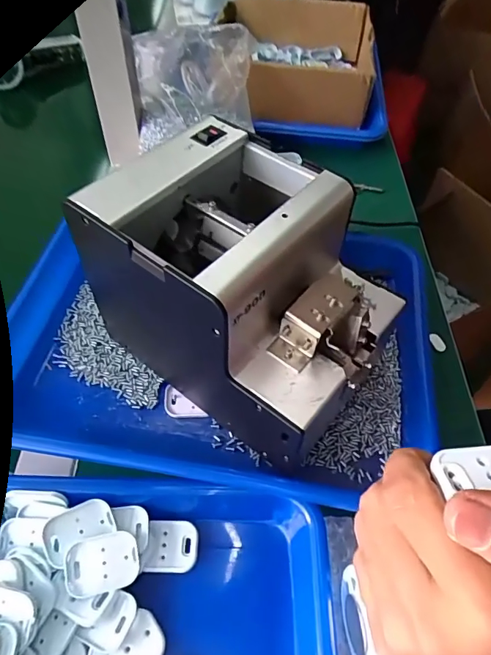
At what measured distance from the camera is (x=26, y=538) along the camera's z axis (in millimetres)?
270

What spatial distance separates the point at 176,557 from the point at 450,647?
0.557ft

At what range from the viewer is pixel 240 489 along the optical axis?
28.9 centimetres

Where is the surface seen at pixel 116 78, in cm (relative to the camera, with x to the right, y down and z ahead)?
(-12.9, -24.8, 45.4)

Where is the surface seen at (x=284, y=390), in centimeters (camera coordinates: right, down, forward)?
(2.3, 3.7, 26.4)

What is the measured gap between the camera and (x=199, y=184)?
28.7 centimetres

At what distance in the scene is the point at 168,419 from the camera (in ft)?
1.103

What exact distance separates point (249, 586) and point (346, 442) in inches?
4.56

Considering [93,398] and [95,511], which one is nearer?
[95,511]

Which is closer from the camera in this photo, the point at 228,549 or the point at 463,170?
the point at 228,549

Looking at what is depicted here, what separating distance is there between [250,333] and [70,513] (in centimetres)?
15.2

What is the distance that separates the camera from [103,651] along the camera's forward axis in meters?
0.248

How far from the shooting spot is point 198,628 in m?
0.264

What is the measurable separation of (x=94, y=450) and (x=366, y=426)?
194 mm

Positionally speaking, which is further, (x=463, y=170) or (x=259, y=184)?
(x=463, y=170)

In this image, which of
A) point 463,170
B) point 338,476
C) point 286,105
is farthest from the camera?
point 463,170

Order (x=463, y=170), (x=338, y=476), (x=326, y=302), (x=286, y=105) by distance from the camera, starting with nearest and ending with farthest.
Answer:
1. (x=326, y=302)
2. (x=338, y=476)
3. (x=286, y=105)
4. (x=463, y=170)

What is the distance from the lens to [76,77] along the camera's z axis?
0.591m

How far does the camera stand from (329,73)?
49.1 centimetres

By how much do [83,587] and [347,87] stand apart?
1.763 feet

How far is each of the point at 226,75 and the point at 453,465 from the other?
1.486 feet

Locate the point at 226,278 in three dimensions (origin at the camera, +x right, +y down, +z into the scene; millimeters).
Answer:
(-9, -25, 226)

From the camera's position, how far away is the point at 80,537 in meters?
0.267
